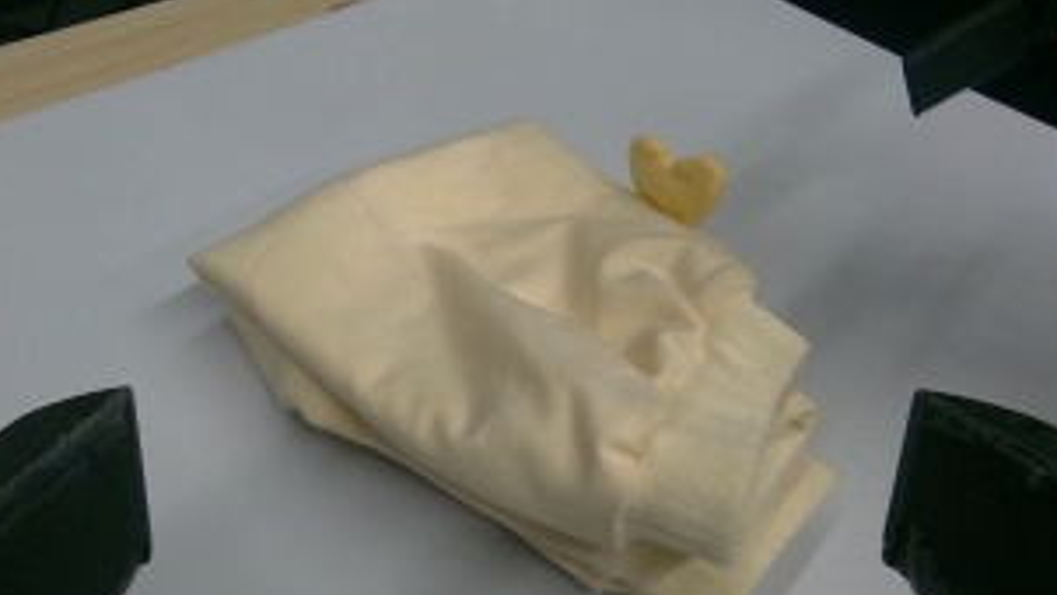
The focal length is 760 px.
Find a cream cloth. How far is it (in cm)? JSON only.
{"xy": [491, 320], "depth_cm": 23.4}
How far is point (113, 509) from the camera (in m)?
0.08
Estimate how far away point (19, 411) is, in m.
0.25
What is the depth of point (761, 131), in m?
0.42
